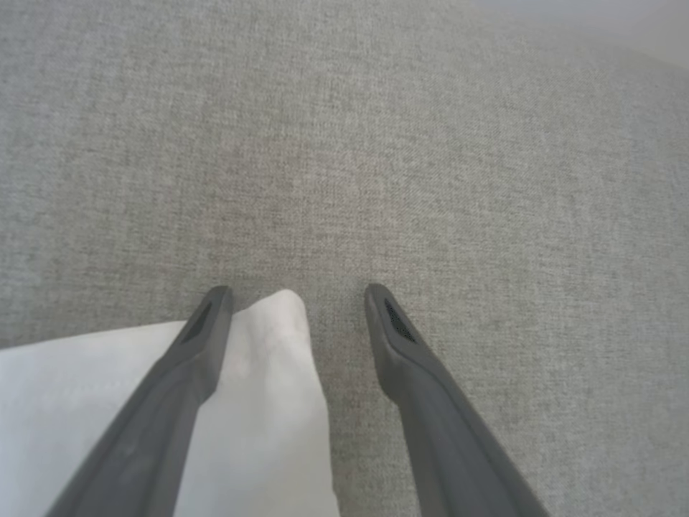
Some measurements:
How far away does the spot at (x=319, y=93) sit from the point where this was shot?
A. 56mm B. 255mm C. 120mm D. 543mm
C
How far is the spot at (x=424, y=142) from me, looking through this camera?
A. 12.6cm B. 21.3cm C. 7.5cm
A
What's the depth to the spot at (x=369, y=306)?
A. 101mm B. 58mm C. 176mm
A
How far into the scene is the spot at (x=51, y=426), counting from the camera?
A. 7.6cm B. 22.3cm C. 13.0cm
A
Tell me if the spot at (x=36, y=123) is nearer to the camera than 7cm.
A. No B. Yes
A
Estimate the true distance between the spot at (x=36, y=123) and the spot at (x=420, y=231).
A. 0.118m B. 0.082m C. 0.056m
A
